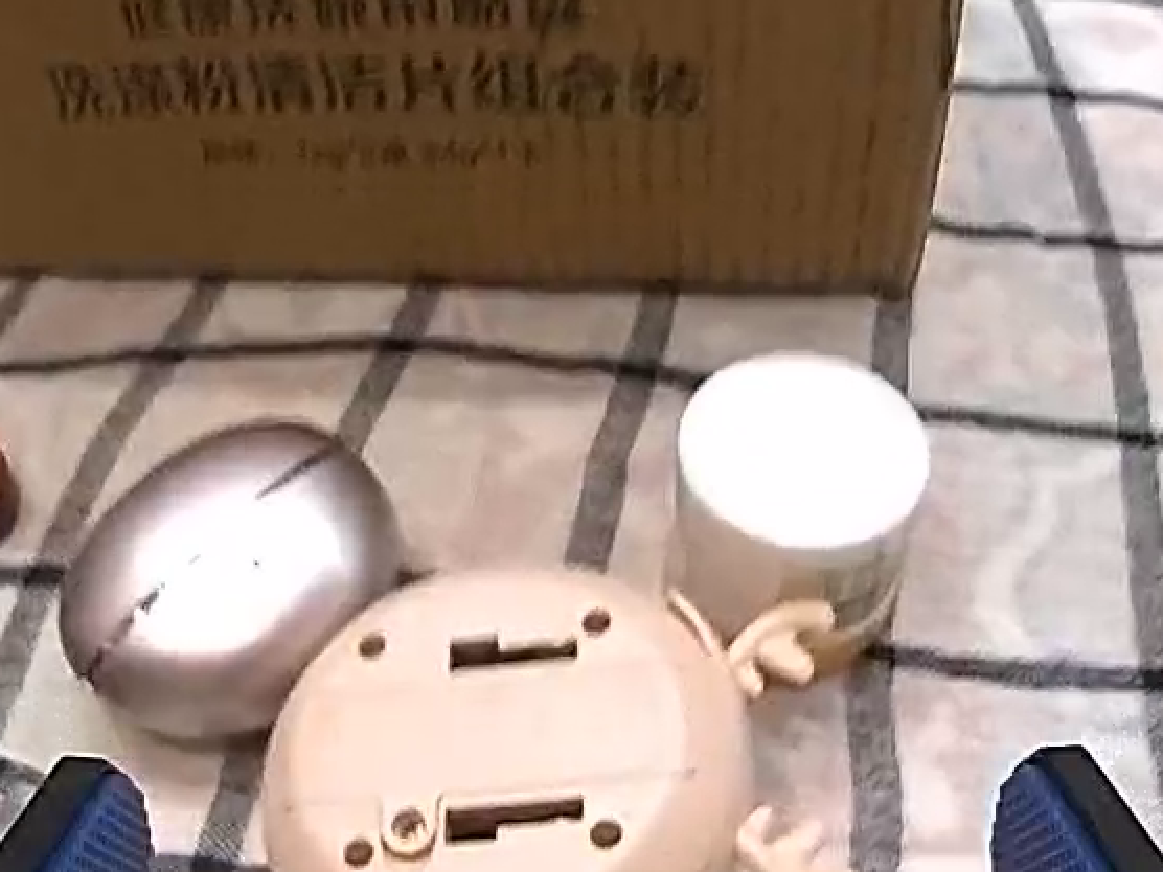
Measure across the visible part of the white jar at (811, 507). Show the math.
Real size ≈ 3.7 cm
Endpoints: (673, 469), (909, 535)
Apparent size = √((909 − 673)² + (535 − 469)²) = 245 px
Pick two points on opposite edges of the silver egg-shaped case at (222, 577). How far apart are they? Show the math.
Real size ≈ 6.0 cm
Endpoints: (108, 703), (346, 442)
Apparent size = √((346 − 108)² + (703 − 442)²) = 353 px
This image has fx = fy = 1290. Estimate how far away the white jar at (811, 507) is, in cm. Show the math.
Distance from the camera = focal length × real size / apparent size = 1290 × 3.7 / 245 = 19.5 cm
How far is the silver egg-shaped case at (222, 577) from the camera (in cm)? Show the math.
Distance from the camera = focal length × real size / apparent size = 1290 × 6.0 / 353 = 21.9 cm
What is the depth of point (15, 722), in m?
0.215
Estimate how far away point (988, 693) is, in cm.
20.8
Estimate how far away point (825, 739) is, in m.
0.205
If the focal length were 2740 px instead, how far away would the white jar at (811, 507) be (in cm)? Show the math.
Distance from the camera = focal length × real size / apparent size = 2740 × 3.7 / 245 = 41.4 cm
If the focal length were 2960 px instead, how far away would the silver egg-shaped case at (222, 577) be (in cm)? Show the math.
Distance from the camera = focal length × real size / apparent size = 2960 × 6.0 / 353 = 50.3 cm
